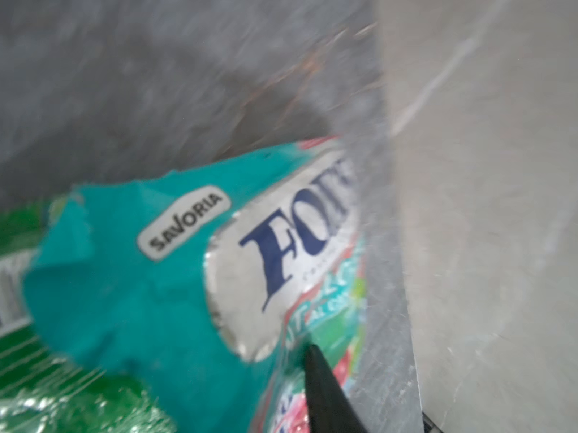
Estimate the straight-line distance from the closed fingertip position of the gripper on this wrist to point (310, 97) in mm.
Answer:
116

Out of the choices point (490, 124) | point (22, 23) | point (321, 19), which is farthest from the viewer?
point (490, 124)

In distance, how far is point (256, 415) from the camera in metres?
0.059

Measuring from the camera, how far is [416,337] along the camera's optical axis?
348 millimetres

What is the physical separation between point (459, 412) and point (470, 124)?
379 mm

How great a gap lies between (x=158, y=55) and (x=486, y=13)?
0.186m

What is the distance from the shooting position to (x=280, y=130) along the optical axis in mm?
123

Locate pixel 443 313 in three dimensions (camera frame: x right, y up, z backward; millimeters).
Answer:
(177, -105, -290)

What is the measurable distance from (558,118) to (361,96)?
0.114 m

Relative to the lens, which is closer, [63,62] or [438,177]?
[63,62]

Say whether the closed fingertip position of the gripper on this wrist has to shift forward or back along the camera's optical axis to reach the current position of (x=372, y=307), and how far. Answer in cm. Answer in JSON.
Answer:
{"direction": "forward", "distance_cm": 10.5}

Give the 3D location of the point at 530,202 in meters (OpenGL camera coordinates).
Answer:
(0.168, 0.009, -0.179)

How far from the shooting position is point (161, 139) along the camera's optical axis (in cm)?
9.4

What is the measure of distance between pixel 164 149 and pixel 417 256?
27.5cm

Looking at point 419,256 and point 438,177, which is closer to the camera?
point 438,177

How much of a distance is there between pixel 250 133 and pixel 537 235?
8.51 inches

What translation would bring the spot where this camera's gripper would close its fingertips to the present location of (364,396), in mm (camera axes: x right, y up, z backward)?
(74, -101, -128)

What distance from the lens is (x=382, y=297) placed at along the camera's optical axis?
8.03 inches

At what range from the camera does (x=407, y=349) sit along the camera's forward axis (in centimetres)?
24.9

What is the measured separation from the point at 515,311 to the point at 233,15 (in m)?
0.299

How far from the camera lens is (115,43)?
3.19 inches

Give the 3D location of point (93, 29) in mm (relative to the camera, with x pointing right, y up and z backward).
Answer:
(-65, 58, -77)

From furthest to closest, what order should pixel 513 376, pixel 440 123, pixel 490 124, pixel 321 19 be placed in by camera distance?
1. pixel 513 376
2. pixel 440 123
3. pixel 490 124
4. pixel 321 19

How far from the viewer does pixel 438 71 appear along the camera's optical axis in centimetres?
18.2

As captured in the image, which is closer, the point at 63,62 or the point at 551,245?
the point at 63,62

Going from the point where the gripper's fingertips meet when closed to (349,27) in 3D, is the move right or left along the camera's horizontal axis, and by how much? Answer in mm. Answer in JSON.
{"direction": "right", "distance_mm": 39}

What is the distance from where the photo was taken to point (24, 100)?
0.071 m
